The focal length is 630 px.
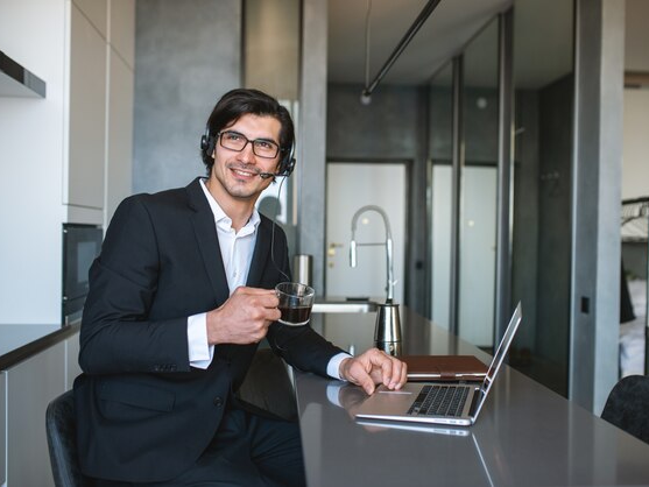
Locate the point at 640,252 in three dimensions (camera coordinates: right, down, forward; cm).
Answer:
(284, 8, 564)

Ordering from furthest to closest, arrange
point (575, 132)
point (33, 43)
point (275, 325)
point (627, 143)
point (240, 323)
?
point (627, 143) > point (575, 132) > point (33, 43) > point (275, 325) > point (240, 323)

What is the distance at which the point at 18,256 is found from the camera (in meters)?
2.70

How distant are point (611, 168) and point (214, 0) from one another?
101 inches

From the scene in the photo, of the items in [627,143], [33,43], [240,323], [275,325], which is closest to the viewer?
[240,323]

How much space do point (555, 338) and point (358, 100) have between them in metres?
3.93

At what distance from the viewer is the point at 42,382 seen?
2384mm

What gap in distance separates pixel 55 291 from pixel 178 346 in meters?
1.64

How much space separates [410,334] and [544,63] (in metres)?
2.50

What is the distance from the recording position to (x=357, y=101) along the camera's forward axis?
707 cm

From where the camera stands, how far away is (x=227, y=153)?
5.38 ft

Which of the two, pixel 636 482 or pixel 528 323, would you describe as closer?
pixel 636 482

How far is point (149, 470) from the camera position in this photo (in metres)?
1.35

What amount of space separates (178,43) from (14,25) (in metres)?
1.42

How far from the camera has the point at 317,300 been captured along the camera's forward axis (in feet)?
12.9

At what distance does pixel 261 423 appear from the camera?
5.63 feet

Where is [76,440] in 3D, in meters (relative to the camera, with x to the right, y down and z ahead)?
(-0.51, 0.41, 1.32)

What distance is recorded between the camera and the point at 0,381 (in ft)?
6.52

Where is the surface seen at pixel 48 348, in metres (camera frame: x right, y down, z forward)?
(-1.08, 0.41, 2.49)

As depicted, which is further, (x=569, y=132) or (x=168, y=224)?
(x=569, y=132)

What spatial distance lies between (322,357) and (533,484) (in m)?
0.79

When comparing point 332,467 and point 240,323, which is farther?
point 240,323

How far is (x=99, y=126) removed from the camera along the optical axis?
326 centimetres
